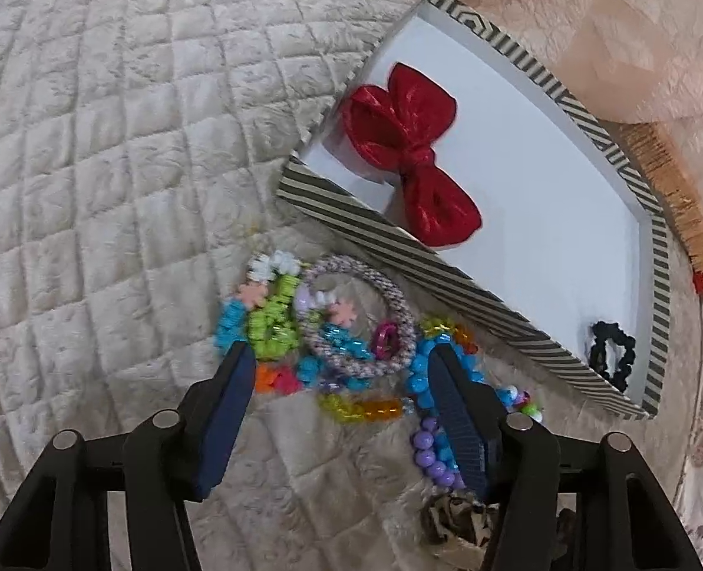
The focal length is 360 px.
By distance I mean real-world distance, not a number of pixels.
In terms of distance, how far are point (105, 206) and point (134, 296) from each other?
0.046 meters

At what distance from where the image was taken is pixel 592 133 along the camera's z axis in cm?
26.3

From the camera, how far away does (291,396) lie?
15.0cm

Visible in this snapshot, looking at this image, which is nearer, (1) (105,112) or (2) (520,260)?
(1) (105,112)

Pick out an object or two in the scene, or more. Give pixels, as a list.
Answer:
- beaded bracelets (339,344)

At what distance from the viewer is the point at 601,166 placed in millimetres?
284

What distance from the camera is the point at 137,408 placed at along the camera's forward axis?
124mm

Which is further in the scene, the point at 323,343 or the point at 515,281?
the point at 515,281

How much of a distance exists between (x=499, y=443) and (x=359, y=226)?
108mm

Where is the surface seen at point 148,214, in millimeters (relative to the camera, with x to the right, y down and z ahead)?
(-92, -31, 144)

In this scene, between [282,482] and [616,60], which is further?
[616,60]

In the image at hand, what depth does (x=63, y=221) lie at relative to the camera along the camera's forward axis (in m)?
0.127

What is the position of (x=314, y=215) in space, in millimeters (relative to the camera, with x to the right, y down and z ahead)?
(-17, -32, 167)

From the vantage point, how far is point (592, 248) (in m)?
0.254

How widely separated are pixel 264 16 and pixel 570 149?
0.922ft

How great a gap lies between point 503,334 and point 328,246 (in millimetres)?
107

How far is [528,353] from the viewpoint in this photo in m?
0.196

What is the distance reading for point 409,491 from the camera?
15.9cm
